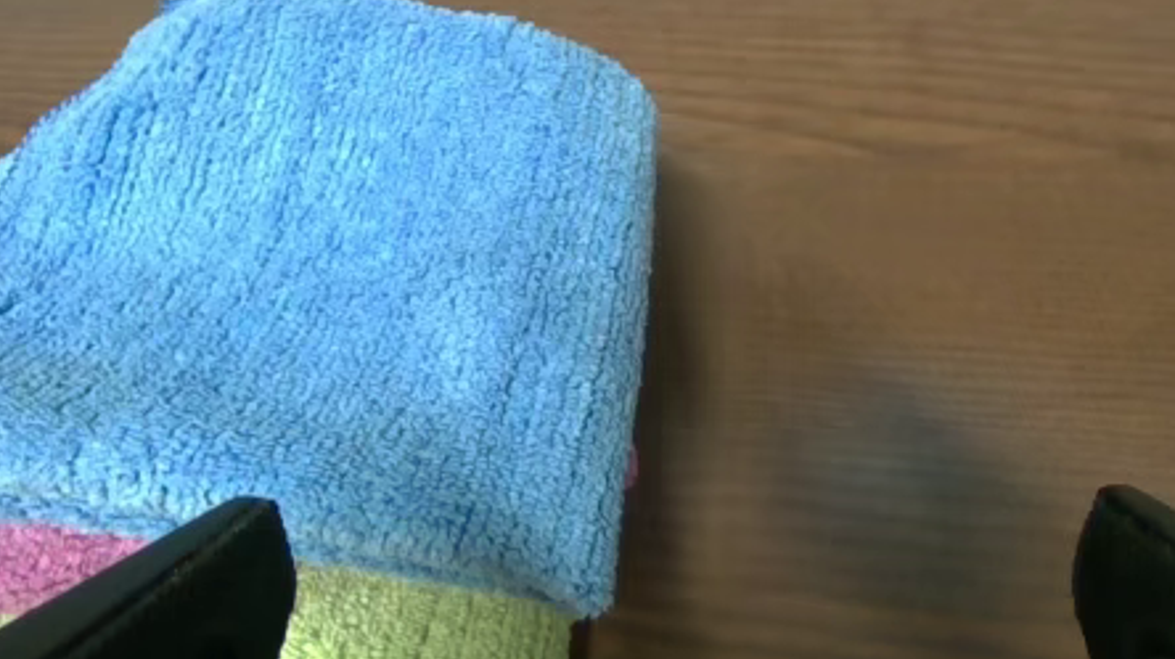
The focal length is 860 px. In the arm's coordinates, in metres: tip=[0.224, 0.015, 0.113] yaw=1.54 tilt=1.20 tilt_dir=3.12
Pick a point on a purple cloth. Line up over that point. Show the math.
Purple cloth: pixel (11, 565)
Spot straight below the gripper: below the picture
Error right in the picture ≈ -0.127 m
Error up in the picture ≈ 0.022 m
Picture right, in the arm's axes = (cos(yaw), sin(yaw)) = (cos(1.54), sin(1.54)) = (0.031, 1.000)
Picture up, in the arm's axes = (-sin(yaw), cos(yaw)) = (-1.000, 0.031)
Move = error right × picture right + error up × picture up = -0.127 × (0.031, 1.000) + 0.022 × (-1.000, 0.031) = (-0.026, -0.126) m
New position = tip + move = (0.224, 0.015) + (-0.026, -0.126) = (0.198, -0.111) m
Distance to move = √((-0.026)² + (-0.126)²) = 0.129 m
Lined up before the move (within 0.02 m)? 0.129 ≥ 0.02, so no
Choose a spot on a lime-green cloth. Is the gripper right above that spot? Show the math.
Lime-green cloth: pixel (387, 639)
Spot straight below the gripper: below the picture
Error right in the picture ≈ -0.063 m
Error up in the picture ≈ 0.019 m
Picture right, in the arm's axes = (cos(yaw), sin(yaw)) = (cos(1.54), sin(1.54)) = (0.031, 1.000)
Picture up, in the arm's axes = (-sin(yaw), cos(yaw)) = (-1.000, 0.031)
Move = error right × picture right + error up × picture up = -0.063 × (0.031, 1.000) + 0.019 × (-1.000, 0.031) = (-0.021, -0.062) m
New position = tip + move = (0.224, 0.015) + (-0.021, -0.062) = (0.203, -0.047) m
Distance to move = √((-0.021)² + (-0.062)²) = 0.065 m
Lined up (within 0.02 m)? 0.065 ≥ 0.02, so no
